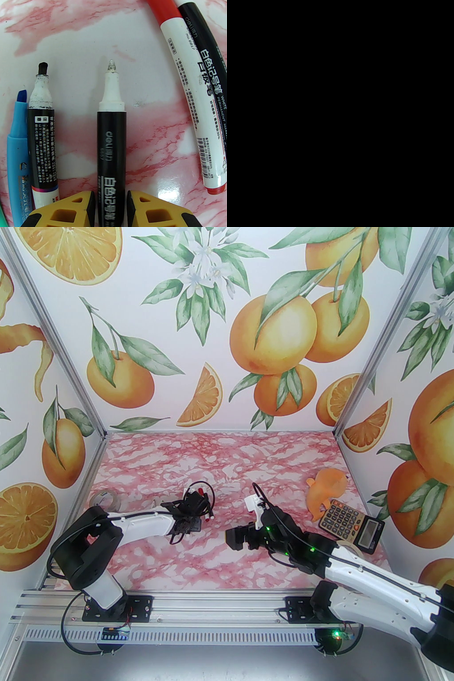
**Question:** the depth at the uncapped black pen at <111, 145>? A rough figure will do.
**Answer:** 3 inches

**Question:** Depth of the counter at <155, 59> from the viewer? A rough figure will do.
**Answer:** 4 inches

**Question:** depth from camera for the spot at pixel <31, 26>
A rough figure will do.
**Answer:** 4 inches

